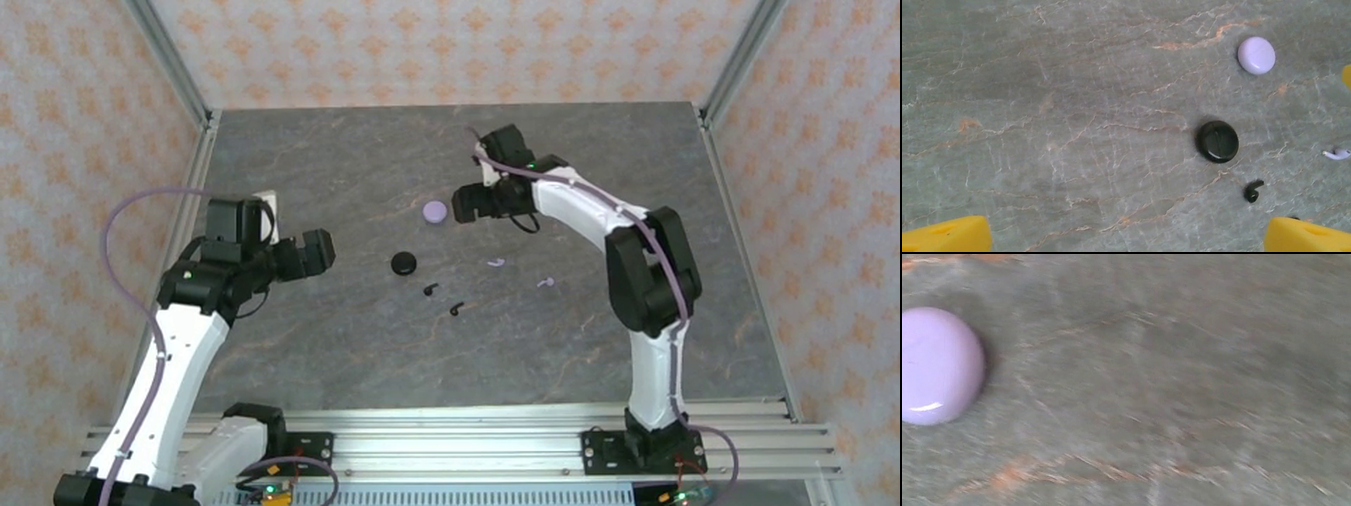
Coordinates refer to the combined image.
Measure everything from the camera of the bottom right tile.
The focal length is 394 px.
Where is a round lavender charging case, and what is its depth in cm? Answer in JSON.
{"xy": [926, 365], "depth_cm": 15.7}
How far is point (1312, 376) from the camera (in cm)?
14.6
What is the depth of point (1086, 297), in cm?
16.5
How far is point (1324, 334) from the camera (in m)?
0.146
